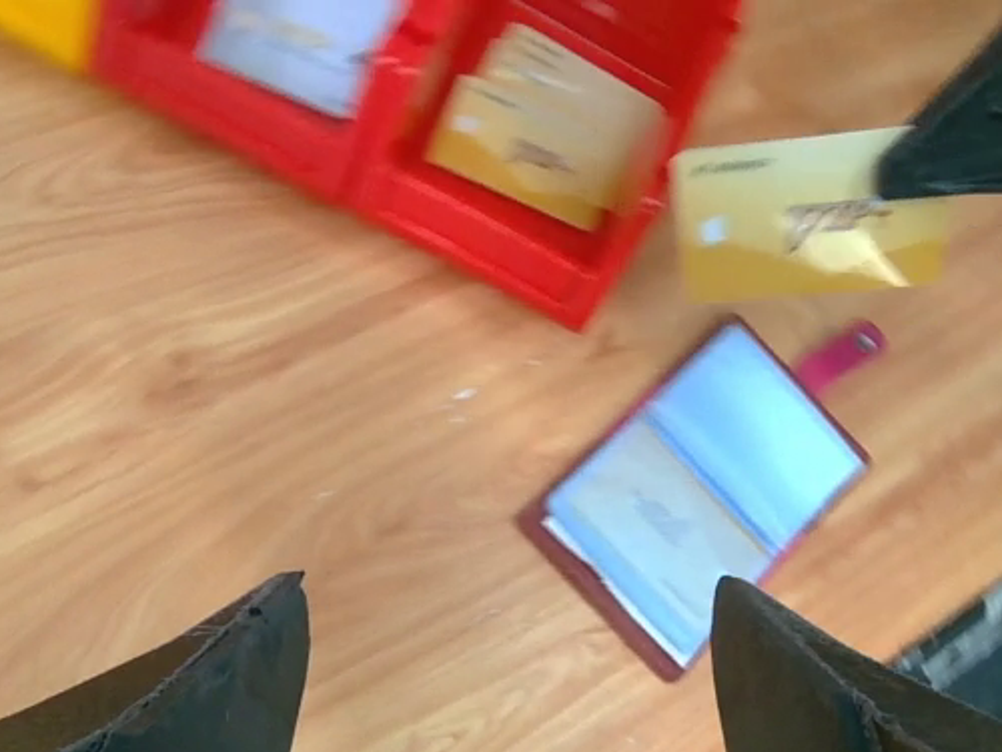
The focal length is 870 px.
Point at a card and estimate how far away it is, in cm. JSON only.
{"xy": [786, 221], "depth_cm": 27.6}
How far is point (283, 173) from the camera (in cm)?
37.2
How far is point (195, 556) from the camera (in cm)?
35.7
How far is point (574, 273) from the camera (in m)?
0.378
